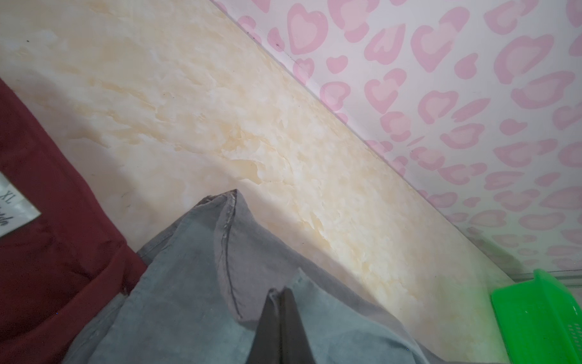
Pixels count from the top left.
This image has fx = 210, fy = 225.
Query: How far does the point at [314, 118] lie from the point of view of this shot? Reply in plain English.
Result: It's 15.1 inches away.
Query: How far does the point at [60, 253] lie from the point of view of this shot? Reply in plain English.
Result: It's 4.9 inches away.
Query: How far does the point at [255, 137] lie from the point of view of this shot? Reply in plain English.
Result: It's 11.2 inches away.
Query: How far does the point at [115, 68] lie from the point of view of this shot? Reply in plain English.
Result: It's 8.2 inches away.
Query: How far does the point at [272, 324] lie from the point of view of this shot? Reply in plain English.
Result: It's 2.8 inches away.
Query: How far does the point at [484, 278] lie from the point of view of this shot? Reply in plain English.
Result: It's 21.6 inches away.
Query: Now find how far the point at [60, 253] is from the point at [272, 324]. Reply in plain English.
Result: 5.8 inches
